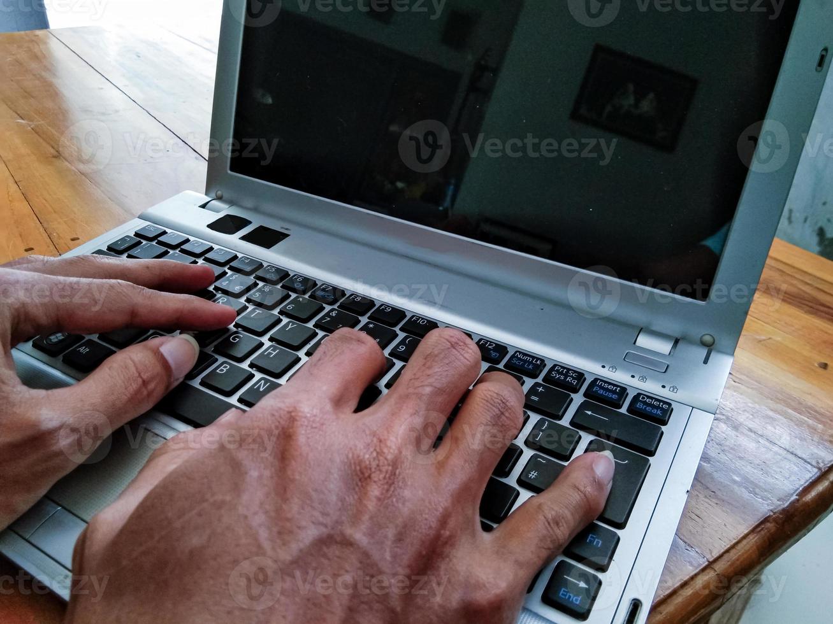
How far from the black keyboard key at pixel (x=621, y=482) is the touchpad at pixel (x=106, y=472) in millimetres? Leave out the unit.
166

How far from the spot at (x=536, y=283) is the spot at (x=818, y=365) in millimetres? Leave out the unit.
130

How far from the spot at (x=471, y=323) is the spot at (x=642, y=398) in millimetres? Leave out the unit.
73

